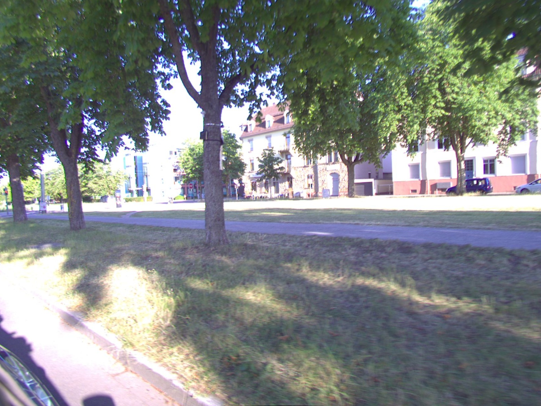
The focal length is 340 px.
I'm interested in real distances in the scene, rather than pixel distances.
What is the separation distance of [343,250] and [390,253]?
89cm

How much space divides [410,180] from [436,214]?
30.4 m

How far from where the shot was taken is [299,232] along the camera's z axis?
930 cm

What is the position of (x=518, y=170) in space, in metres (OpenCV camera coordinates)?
(25.92, -3.33, 34.15)

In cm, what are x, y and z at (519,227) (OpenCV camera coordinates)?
(632, 61, 829)

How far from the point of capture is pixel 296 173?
180 feet

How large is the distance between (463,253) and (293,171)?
50064mm

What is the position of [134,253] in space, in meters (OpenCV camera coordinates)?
(-3.17, 1.15, 8.05)

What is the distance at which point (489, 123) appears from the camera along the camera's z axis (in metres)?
23.0

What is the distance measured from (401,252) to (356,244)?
1.04m

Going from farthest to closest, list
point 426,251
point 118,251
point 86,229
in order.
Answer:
point 86,229, point 118,251, point 426,251

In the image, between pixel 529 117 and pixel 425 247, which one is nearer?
pixel 425 247

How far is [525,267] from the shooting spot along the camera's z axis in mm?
4532

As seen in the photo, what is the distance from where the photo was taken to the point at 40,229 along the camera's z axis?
54.6 ft

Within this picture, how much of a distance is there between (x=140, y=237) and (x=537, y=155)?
1502 inches

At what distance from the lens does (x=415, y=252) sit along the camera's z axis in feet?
19.5

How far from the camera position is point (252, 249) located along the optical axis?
7236 mm

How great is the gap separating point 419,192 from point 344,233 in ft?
120

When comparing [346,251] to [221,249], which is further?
[221,249]

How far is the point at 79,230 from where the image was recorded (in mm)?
14030

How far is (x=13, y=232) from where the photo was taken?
15.3 meters

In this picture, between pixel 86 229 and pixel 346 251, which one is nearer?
pixel 346 251

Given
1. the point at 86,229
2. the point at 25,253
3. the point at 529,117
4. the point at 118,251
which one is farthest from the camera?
the point at 529,117
